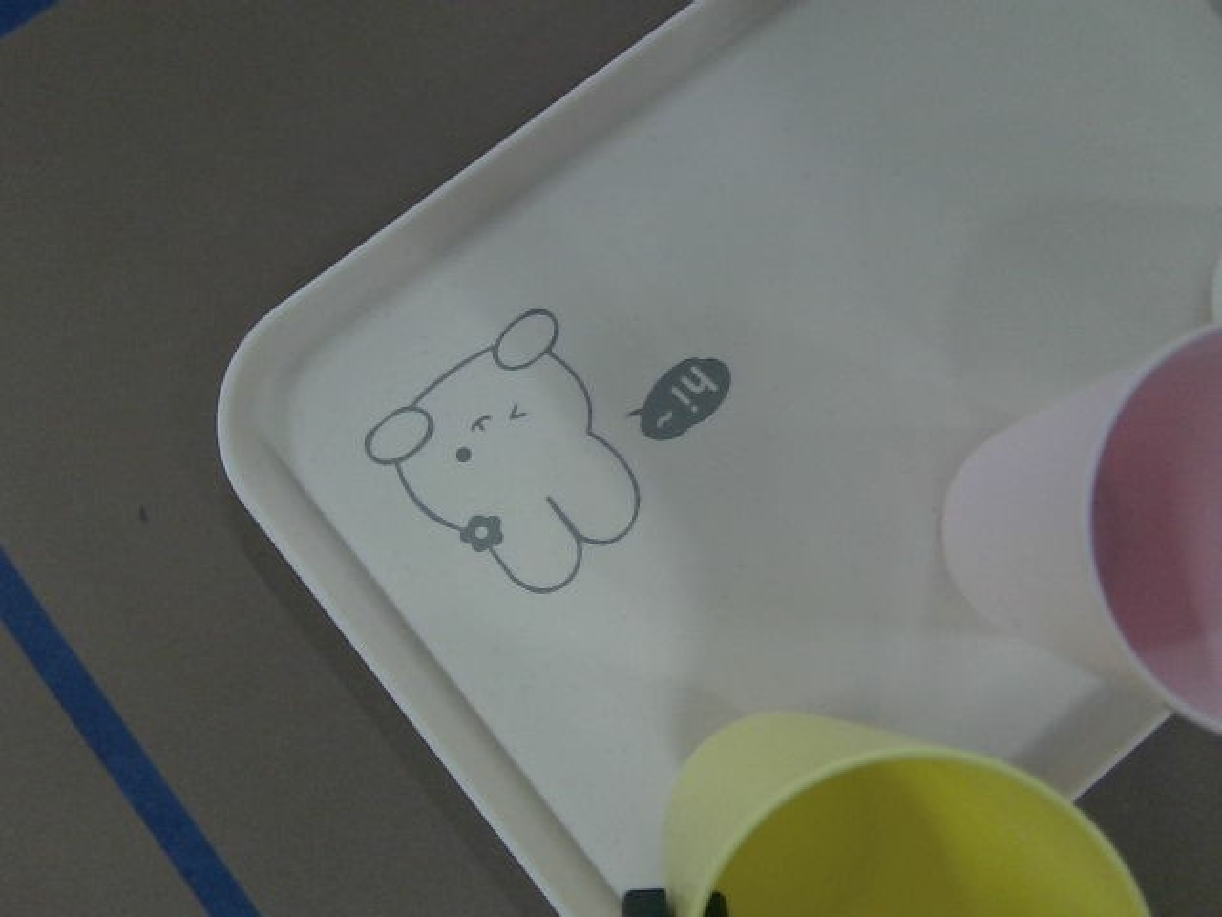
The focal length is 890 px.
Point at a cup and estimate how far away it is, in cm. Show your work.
Location: (923, 845)
Edges: (667, 814), (1081, 814)
Size in the image = 1081 - 667 = 414 px
Real size: about 9.1 cm
Depth = focal length * real size / size in the image = 890 * 9.1 / 414 = 19.6 cm
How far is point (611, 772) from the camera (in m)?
0.23
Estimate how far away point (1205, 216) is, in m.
0.25
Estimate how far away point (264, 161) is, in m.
0.23
